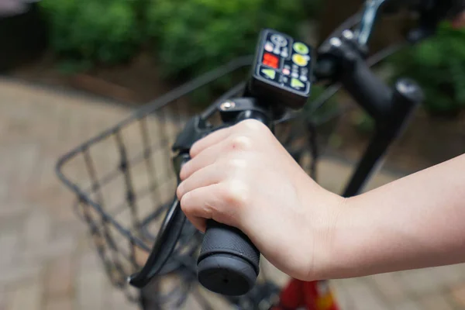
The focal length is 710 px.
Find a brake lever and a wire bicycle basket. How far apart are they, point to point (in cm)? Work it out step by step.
Brake lever: pixel (174, 210), depth ≈ 44.3 cm
Wire bicycle basket: pixel (145, 194), depth ≈ 99.5 cm
Difference across the image ≈ 8.9 cm
Depth difference = 99.5 − 44.3 = 55.2 cm
Straight-line distance = √(difference across the image² + depth difference²) = √(8.9² + 55.2²) = 55.9 cm
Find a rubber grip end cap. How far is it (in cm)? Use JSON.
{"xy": [226, 274], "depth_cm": 39.2}
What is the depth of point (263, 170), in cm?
41.7
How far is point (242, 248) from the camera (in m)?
0.40
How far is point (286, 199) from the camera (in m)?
0.41
